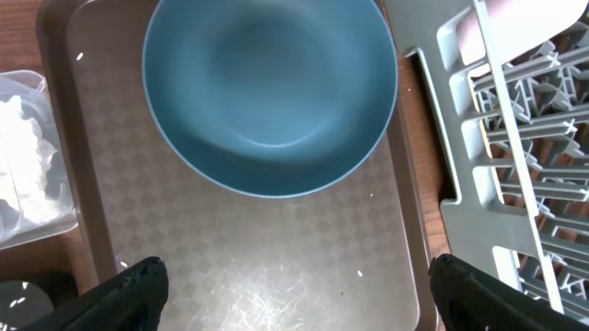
### the surface at (246, 172) vs the surface at (410, 280), which is further away
Format: JSON
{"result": "surface at (410, 280)"}

### depth from camera for the surface at (430, 22)
Measure in inches. Format: JSON
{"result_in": 9.9}

### does the surface at (543, 118) sit further than 20 in away from the lens
Format: JSON
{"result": false}

### Depth of the surface at (178, 181) from the viewer? Measure in inches. Format: JSON
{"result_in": 10.7}

### Length of the straight line joining the surface at (410, 280) and the surface at (202, 106)? Measure in inches. Format: JSON
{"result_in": 10.5}

